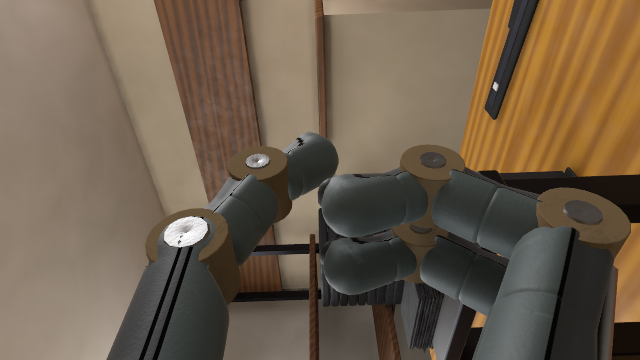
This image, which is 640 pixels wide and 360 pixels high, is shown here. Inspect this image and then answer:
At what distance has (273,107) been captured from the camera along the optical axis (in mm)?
2310

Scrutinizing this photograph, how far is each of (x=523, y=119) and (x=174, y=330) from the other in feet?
3.091

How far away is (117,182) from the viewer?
7.102 ft

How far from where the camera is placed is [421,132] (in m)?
2.118

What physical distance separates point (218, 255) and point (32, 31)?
194.5cm

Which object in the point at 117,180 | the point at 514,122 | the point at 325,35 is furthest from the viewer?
the point at 117,180

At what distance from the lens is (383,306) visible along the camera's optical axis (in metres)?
2.419

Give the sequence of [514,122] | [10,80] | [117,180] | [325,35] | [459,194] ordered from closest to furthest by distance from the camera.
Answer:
[459,194]
[514,122]
[10,80]
[325,35]
[117,180]

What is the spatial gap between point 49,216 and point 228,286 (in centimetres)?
188.1

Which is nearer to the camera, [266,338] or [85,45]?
[85,45]

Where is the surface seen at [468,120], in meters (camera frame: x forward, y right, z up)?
(1.189, 0.444, 0.178)

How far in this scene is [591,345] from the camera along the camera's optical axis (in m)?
0.053

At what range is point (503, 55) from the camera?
2.995ft

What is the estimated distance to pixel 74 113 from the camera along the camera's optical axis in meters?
1.808

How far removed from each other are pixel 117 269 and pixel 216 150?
84.8 centimetres

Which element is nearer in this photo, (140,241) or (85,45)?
(85,45)

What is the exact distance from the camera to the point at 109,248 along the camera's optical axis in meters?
2.060

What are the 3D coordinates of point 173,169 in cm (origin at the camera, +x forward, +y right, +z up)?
(256.9, -94.8, 6.8)

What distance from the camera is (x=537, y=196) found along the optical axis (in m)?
0.077

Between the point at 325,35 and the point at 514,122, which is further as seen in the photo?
the point at 325,35

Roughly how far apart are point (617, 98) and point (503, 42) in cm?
41.1

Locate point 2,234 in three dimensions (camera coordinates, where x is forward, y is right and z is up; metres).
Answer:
(1.378, -1.102, -0.189)

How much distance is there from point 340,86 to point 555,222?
76.30 inches
